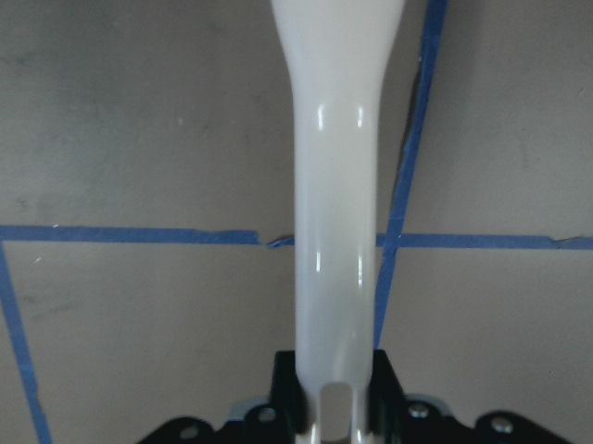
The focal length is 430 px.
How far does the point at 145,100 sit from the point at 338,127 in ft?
0.47

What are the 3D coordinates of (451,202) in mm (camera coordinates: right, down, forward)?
(91, -10, 261)

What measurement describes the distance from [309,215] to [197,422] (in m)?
0.06

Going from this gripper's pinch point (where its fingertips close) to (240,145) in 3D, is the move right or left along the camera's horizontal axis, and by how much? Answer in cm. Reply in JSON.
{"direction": "left", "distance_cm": 4.5}

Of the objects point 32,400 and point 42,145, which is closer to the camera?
point 42,145

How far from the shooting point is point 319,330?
0.13 meters

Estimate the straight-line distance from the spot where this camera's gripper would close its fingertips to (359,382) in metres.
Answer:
0.03

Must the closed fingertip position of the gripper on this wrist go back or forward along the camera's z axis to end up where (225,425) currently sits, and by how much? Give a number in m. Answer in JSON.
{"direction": "back", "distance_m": 0.045}

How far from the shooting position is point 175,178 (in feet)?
0.79

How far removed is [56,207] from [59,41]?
0.298 feet

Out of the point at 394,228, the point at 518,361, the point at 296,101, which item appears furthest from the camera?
the point at 518,361

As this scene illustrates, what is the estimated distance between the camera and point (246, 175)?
24.4 centimetres

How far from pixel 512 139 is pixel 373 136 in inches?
6.28

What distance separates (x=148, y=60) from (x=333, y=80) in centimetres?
13.5

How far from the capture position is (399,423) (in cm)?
11.0

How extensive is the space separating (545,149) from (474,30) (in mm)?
85

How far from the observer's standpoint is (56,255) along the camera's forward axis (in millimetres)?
257

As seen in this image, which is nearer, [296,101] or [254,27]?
[296,101]

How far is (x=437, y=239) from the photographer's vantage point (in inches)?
10.74

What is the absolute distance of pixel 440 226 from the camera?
26.8 centimetres

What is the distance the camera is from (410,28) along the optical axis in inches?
8.36

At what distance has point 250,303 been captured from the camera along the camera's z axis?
28.4cm

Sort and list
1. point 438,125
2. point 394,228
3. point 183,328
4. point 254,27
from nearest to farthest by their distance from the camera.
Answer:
point 254,27
point 438,125
point 394,228
point 183,328

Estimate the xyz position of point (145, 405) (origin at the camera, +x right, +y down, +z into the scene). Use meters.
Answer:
(-0.116, 0.139, 0.317)

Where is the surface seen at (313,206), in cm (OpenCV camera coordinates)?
(0.3, -0.4, 12.5)

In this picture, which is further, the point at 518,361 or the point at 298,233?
the point at 518,361

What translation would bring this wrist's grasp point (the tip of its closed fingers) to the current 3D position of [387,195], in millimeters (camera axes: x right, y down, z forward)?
(40, -74, 95)
